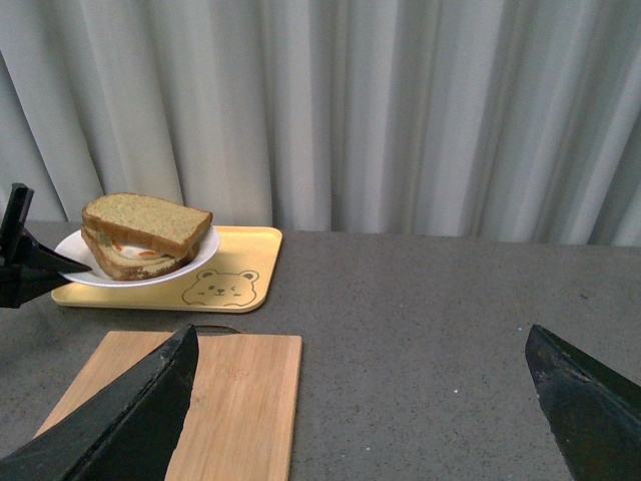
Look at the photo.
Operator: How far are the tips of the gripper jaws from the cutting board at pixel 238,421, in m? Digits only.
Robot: 0.322
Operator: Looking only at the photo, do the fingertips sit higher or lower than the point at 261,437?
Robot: higher
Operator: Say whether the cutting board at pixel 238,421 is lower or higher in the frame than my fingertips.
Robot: lower
